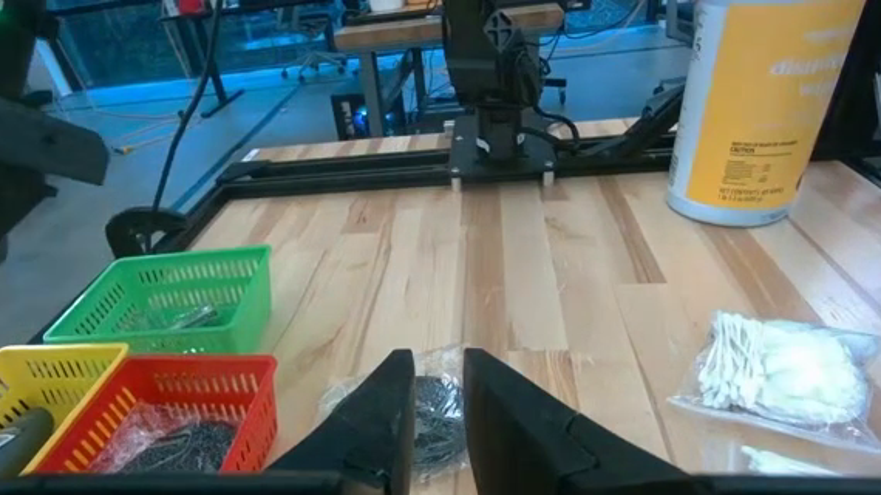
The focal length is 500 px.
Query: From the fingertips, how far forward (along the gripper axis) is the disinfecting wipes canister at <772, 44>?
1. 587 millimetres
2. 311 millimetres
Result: 2
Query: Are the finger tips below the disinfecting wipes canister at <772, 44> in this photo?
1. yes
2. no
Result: 1
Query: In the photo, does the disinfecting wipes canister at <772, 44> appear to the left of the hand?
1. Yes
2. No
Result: 2
